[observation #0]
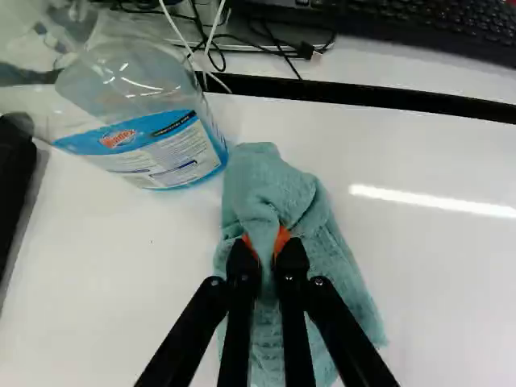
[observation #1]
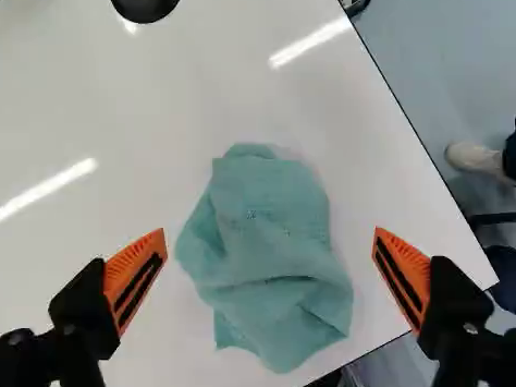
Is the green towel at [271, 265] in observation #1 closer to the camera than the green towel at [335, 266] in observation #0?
Nope.
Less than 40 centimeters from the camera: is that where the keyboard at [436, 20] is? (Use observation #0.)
Yep.
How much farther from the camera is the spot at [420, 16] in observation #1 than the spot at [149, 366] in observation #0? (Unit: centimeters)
89.7 centimeters.
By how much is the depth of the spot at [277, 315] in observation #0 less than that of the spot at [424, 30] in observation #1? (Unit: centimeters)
85.9 centimeters.
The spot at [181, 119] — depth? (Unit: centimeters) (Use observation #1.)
Approximately 30.7 centimeters.
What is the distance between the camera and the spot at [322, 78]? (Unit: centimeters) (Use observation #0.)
Approximately 24.9 centimeters.
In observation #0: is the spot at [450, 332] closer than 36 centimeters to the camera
Yep.
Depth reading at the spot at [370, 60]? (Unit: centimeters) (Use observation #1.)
Approximately 28.8 centimeters.
